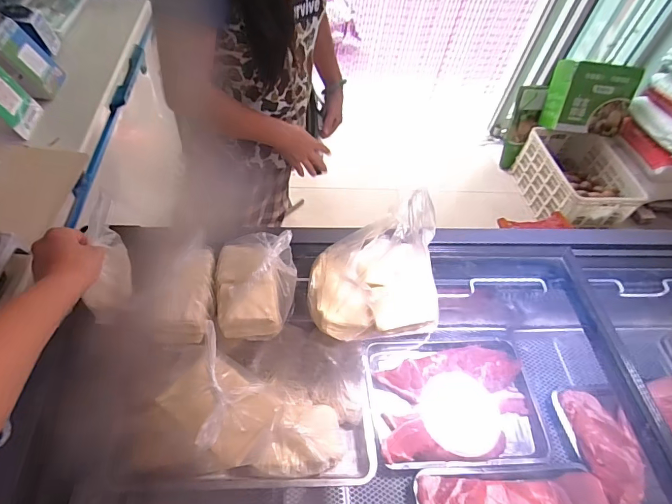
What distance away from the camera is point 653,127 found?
7.413 feet

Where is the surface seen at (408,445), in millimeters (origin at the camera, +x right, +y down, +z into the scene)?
(155, 430, 927)

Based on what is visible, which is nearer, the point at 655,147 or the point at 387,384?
the point at 387,384

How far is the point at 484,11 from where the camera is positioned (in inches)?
86.40

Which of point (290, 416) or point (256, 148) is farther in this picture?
point (256, 148)

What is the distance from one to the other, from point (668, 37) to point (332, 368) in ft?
8.319

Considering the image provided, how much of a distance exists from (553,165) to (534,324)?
1.427 m

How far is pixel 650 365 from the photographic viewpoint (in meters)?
1.253

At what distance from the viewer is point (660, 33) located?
2.237m

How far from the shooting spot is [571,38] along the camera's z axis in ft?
7.120

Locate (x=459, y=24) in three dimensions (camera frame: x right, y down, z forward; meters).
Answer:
(0.642, -1.211, 2.241)

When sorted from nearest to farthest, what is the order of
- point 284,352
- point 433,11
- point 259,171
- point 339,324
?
point 339,324, point 284,352, point 259,171, point 433,11

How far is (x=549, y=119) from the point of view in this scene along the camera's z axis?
7.739ft

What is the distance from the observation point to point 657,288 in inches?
40.01

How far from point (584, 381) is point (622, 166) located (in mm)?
1823

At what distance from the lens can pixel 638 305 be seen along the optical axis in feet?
3.261

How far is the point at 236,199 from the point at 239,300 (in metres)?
0.402

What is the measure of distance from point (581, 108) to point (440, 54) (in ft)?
2.603

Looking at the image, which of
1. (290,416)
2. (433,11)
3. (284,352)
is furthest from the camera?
(433,11)

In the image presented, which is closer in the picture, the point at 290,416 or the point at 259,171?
the point at 290,416

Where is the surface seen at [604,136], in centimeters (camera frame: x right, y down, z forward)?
(151.1, -65.4, 247.2)

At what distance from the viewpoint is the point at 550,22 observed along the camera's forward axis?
229.6 cm

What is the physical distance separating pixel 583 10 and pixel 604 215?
1006mm
